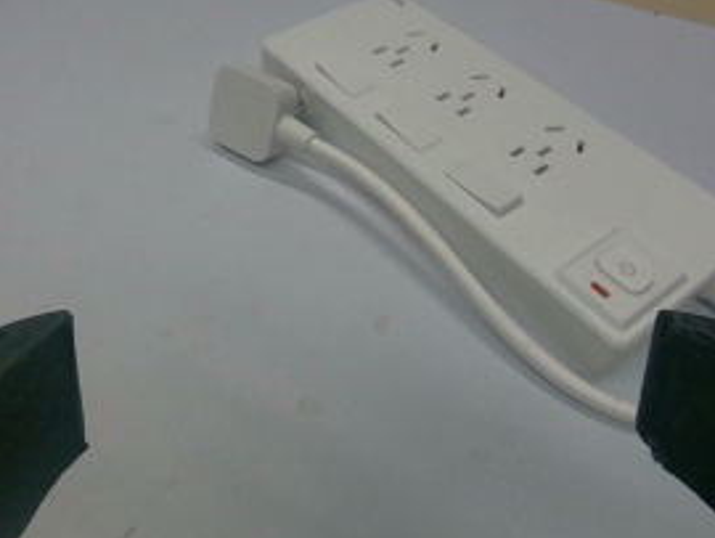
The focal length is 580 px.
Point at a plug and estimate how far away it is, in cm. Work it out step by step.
Pixel: (255, 99)
Edges: (238, 151), (264, 73)
Apparent size = sqrt((264 - 238)^2 + (151 - 73)^2) = 82 px
Physical size: about 3.6 cm
Distance = focal length * physical size / apparent size = 580 * 3.6 / 82 = 25.5 cm
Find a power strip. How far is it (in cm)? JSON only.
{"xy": [591, 237], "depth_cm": 20.6}
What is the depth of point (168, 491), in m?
0.181
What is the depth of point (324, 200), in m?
0.253
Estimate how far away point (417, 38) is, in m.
0.280
